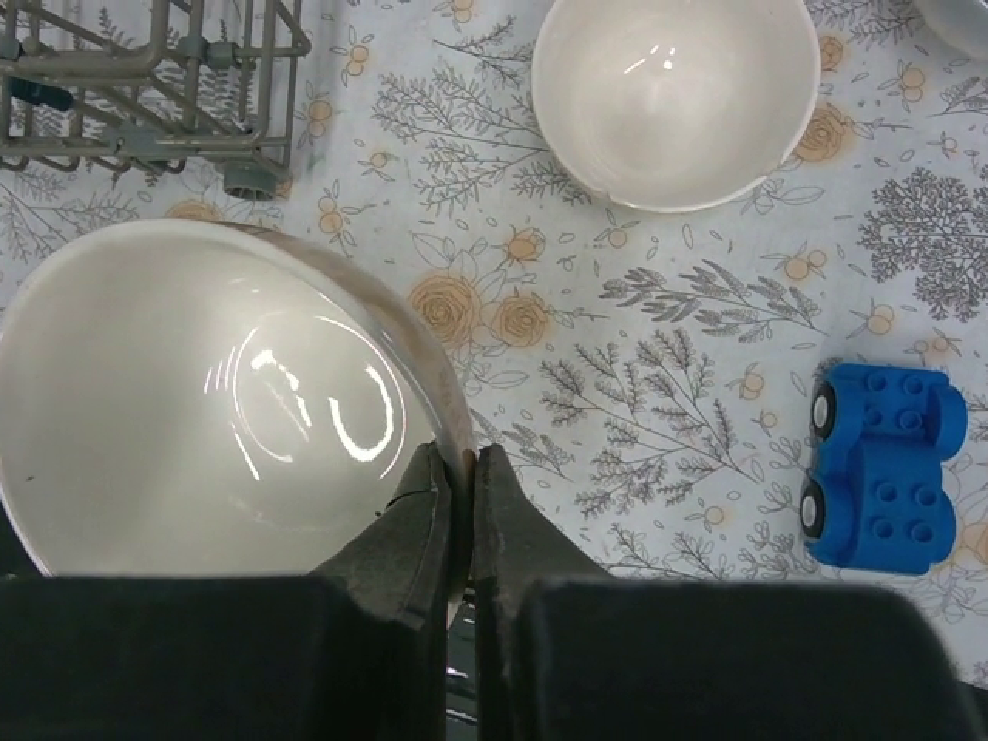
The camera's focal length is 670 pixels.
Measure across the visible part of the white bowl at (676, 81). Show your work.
Real span ≈ 11.3 cm
Opposite edges: (533, 106), (814, 106)
Apparent span = 814 - 533 = 281 px
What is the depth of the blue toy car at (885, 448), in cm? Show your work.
Real span ≈ 9.2 cm
Opposite edges: (872, 568), (894, 367)
Apparent span = sqrt((894 - 872)^2 + (568 - 367)^2) = 202 px
Distance from the camera = focal length * real span / apparent span = 670 * 9.2 / 202 = 30.5 cm
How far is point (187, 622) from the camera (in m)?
0.033
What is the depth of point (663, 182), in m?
0.330
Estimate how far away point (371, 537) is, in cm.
9.2
